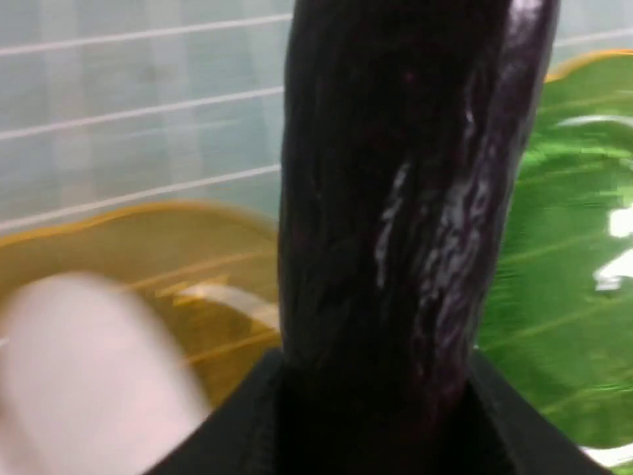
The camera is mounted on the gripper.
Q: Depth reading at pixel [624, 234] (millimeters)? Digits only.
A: 335
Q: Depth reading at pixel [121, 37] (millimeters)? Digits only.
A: 305
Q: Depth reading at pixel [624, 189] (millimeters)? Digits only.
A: 341
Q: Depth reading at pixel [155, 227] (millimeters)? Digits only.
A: 247
